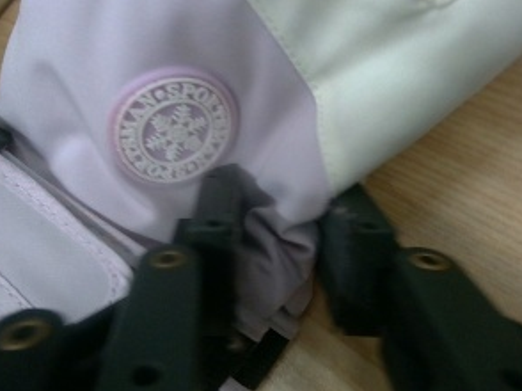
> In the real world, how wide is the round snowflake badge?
2.9 centimetres
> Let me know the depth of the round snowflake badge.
9.2 centimetres
